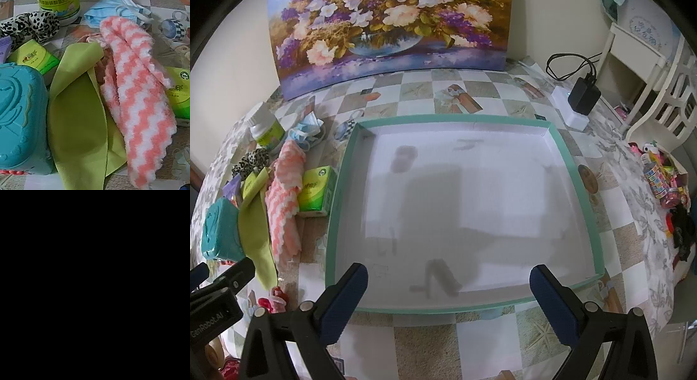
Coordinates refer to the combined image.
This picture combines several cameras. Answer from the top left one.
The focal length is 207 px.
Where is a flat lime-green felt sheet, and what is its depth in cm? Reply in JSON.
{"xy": [79, 127], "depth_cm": 18.8}
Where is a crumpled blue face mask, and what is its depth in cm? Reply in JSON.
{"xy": [113, 11], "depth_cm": 24.9}
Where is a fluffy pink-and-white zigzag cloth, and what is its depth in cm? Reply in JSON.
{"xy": [133, 110], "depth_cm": 17.4}
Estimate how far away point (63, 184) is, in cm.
18.4
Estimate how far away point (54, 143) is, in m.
0.17
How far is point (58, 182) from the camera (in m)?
0.20
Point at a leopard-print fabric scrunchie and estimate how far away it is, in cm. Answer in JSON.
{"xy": [27, 28], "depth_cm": 23.9}
